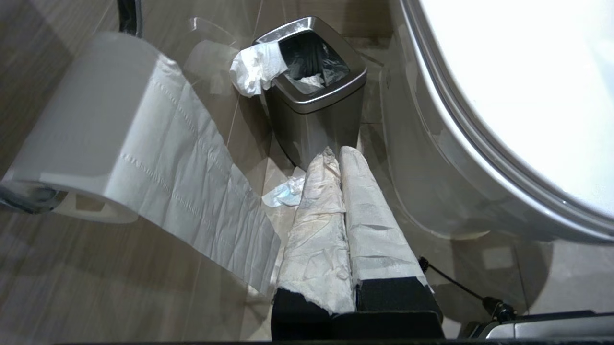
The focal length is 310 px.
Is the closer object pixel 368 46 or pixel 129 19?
pixel 129 19

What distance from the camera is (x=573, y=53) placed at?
37.2 centimetres

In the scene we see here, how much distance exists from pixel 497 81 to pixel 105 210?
0.40 meters

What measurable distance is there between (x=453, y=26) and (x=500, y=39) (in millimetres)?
58

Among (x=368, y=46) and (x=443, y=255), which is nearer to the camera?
(x=443, y=255)

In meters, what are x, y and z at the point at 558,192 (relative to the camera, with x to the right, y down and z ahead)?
(0.254, 0.017, 0.315)

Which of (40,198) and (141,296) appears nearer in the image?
(40,198)

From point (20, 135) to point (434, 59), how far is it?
1.382 ft

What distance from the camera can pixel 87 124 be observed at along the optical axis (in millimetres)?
154

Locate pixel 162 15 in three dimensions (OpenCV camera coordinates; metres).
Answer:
(-0.158, -0.174, 0.335)

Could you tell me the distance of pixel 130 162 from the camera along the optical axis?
6.24 inches

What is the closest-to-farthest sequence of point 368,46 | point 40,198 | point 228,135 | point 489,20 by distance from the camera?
point 40,198
point 489,20
point 228,135
point 368,46

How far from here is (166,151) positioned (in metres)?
0.19

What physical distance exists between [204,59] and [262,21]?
359mm

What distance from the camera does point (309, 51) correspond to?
715 millimetres

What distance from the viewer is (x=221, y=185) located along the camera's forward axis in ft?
0.88

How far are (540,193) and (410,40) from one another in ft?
0.90

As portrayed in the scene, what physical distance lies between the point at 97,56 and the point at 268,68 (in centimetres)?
43.5

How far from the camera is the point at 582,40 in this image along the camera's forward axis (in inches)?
14.90

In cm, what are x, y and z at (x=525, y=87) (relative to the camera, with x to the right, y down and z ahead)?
(24.7, -10.0, 35.3)

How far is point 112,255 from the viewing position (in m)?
0.28

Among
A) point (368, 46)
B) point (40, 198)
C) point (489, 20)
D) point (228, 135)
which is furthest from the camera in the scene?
point (368, 46)

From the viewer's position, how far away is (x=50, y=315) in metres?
0.22
